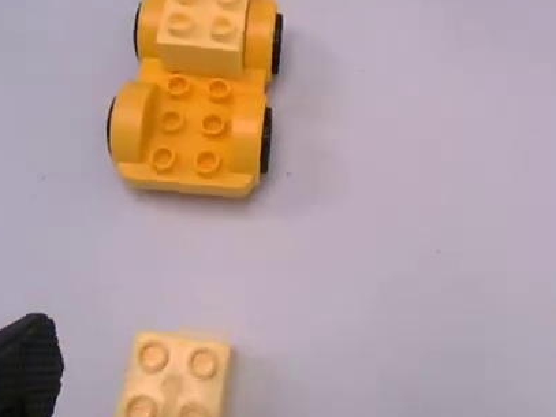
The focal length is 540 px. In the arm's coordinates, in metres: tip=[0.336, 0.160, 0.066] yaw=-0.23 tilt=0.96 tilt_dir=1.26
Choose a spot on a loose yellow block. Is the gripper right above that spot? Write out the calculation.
Loose yellow block: at (170, 404)
Going straight down, the gripper lands at: (283, 388)
Gap right in the picture ≈ -0.037 m
Gap up in the picture ≈ -0.006 m
Picture right, in the arm's axes = (cos(yaw), sin(yaw)) = (cos(-0.23), sin(-0.23)) = (0.974, -0.228)
Picture up, in the arm's axes = (-sin(yaw), cos(yaw)) = (0.228, 0.974)
Move = gap right · picture right + gap up · picture up = -0.037 · (0.974, -0.228) + (-0.006) · (0.228, 0.974) = (-0.037, 0.003) m
Target = tip + move = (0.336, 0.160) + (-0.037, 0.003) = (0.299, 0.163) m
Length of the move = √((-0.037)² + 0.003²) = 0.037 m
Lined up (within 0.02 m)? 0.037 ≥ 0.02, so no
